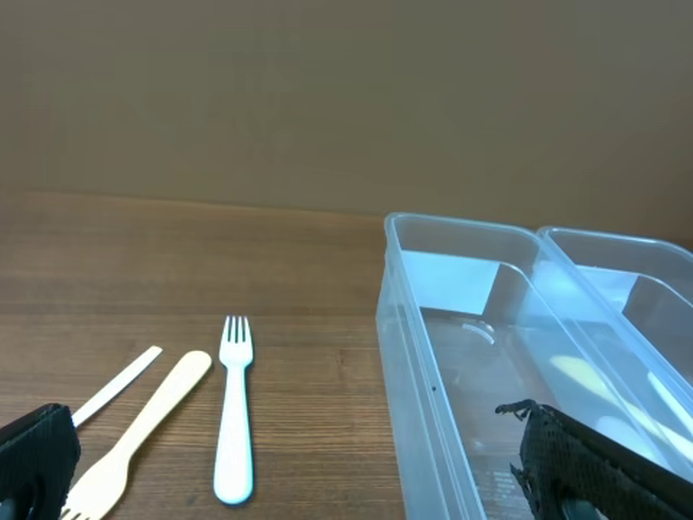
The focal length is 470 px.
Robot, how far are your fingertips from the white fork at x=234, y=441?
21.6 centimeters
